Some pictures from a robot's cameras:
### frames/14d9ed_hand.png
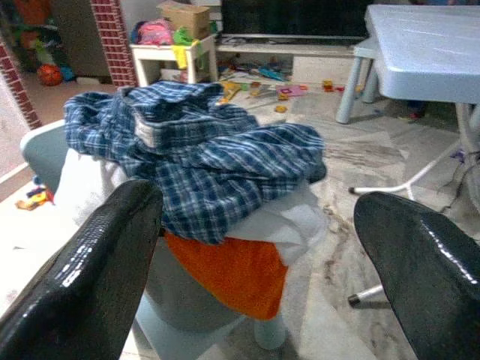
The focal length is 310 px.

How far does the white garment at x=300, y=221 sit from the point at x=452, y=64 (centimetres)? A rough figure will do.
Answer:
34 cm
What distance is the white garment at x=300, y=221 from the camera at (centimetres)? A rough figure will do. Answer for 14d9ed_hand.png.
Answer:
32 cm
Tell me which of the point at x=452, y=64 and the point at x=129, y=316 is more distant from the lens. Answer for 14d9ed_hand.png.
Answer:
the point at x=452, y=64
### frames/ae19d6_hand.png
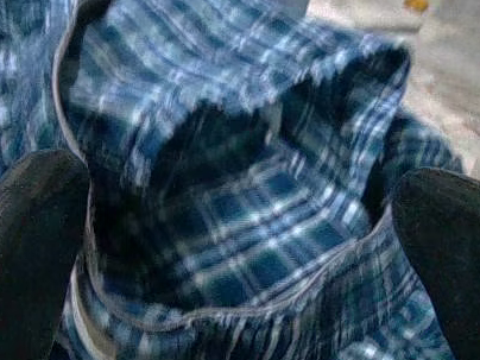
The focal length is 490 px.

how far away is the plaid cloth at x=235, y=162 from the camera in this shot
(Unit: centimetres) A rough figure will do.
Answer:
18 cm
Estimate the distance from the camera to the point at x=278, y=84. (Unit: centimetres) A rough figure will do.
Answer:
17 cm
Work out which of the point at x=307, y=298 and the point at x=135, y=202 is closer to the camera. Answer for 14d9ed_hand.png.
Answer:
the point at x=135, y=202
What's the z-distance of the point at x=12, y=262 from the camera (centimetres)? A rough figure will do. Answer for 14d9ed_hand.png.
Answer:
105 cm
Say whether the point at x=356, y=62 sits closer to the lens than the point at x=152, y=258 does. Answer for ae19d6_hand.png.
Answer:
no
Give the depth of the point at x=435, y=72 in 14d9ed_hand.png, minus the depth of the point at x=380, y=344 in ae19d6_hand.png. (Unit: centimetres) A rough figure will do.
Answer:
25 cm
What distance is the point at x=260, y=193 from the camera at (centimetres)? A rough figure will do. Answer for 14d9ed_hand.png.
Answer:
30 cm
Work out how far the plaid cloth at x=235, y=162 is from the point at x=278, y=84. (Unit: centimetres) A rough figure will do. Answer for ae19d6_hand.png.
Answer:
3 cm
